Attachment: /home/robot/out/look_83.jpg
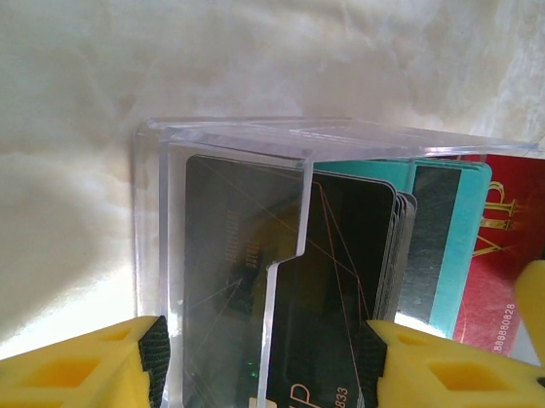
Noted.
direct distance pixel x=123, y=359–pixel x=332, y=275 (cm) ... 5
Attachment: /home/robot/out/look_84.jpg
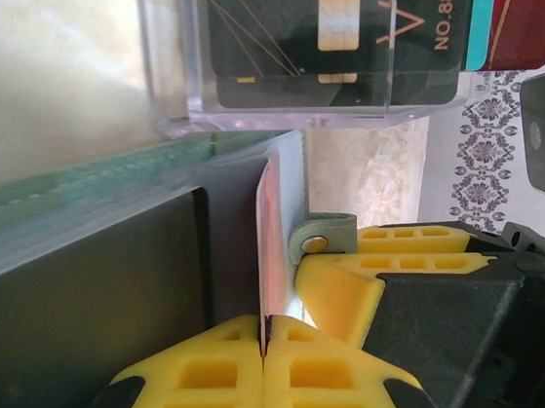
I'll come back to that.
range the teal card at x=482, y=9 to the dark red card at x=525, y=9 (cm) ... 4
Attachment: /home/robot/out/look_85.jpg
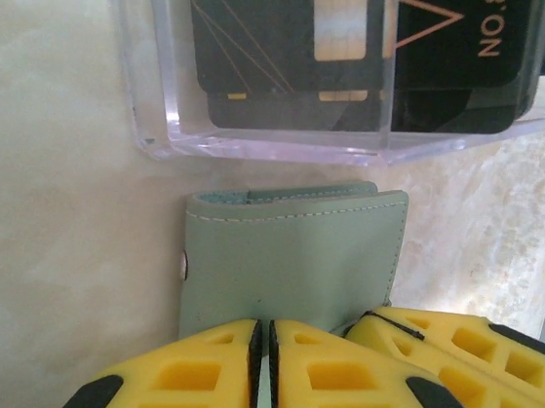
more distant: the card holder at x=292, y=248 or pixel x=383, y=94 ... card holder at x=292, y=248
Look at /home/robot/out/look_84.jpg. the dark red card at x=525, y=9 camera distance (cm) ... 13
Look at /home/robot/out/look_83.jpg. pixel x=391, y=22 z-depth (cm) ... 16
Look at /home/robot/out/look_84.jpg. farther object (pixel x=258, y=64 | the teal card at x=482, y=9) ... teal card at x=482, y=9
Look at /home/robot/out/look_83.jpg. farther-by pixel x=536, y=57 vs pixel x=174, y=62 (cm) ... 20
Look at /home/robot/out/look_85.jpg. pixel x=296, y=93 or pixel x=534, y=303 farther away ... pixel x=534, y=303
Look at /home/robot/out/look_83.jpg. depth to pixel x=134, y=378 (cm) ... 7
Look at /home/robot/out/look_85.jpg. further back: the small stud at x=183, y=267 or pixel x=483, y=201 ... pixel x=483, y=201
